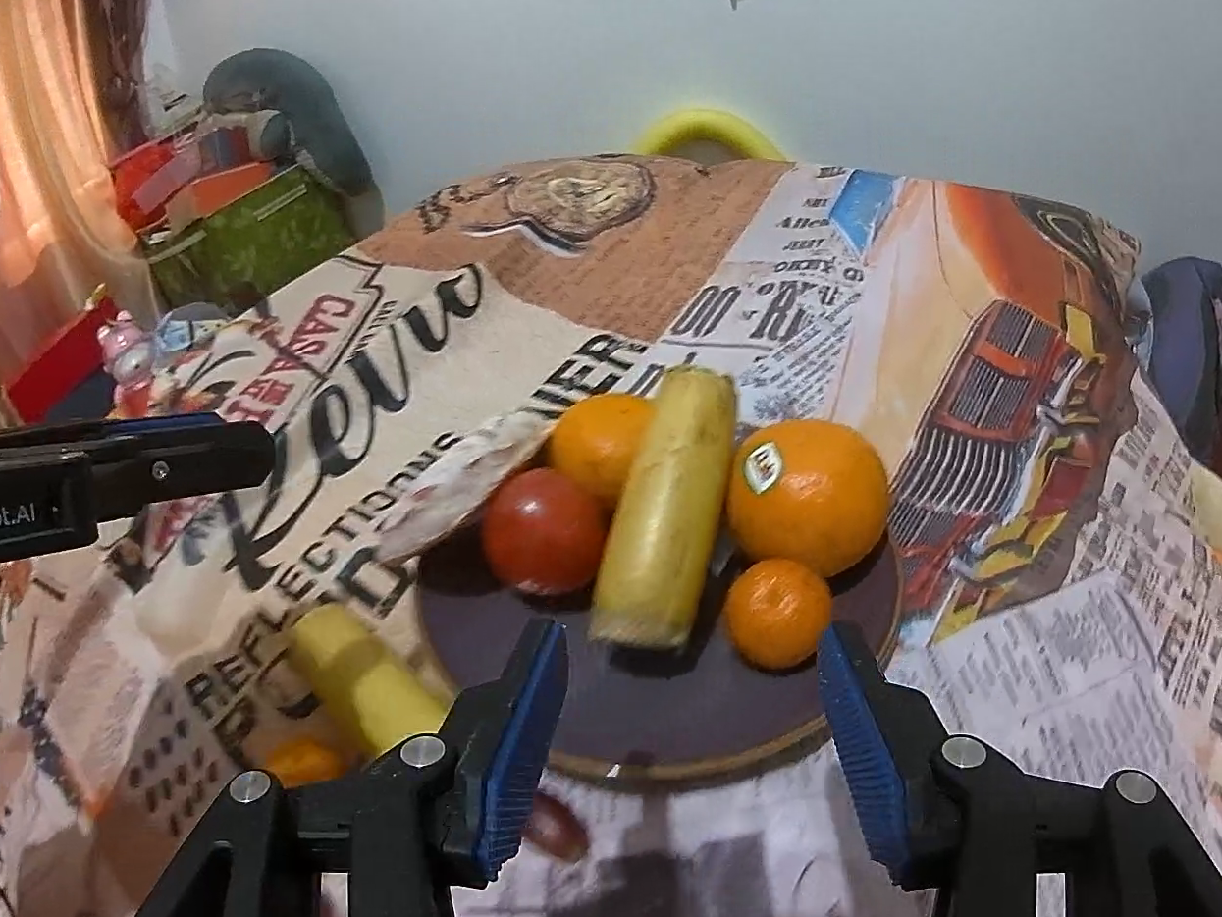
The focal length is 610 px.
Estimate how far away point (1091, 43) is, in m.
0.72
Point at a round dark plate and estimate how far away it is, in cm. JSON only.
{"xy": [667, 713], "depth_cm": 19.5}
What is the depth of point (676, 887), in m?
0.16
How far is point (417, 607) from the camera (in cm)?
21.2
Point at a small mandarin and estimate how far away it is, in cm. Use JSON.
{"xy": [777, 612], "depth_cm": 19.7}
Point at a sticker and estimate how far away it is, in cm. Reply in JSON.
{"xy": [764, 468], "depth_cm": 21.8}
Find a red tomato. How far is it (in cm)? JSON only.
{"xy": [542, 531], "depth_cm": 21.3}
